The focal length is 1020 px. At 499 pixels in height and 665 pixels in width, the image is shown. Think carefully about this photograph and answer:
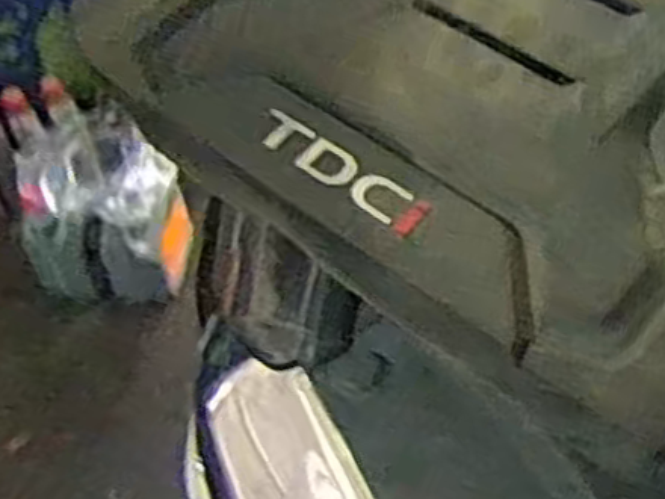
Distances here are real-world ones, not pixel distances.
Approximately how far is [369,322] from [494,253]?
6.75 inches

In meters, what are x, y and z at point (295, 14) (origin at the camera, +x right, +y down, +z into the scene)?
(-0.023, -0.153, 0.670)

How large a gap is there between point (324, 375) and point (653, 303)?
0.854 ft

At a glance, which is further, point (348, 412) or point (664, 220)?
point (348, 412)

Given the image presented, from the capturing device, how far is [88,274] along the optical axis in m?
2.044

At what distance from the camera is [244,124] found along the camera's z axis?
656 mm

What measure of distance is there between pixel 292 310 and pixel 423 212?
18.5cm

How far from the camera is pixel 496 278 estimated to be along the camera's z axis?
20.55 inches

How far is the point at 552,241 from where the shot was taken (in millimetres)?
528

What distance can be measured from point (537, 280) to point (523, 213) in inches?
1.58

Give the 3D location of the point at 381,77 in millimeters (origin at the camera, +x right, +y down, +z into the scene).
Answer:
(30, -104, 617)

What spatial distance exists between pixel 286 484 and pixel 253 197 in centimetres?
20.6

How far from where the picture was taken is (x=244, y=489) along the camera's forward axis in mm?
695

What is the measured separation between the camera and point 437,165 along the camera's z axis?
0.565 meters

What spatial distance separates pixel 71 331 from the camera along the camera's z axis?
207.4cm

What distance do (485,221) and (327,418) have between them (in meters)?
0.224

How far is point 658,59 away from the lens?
59.6cm

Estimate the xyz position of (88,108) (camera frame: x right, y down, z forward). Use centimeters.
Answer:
(-48.2, -29.0, 217.1)

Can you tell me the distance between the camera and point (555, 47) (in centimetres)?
61.2

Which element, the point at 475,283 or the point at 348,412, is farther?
the point at 348,412

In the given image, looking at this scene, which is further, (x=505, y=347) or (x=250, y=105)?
(x=250, y=105)
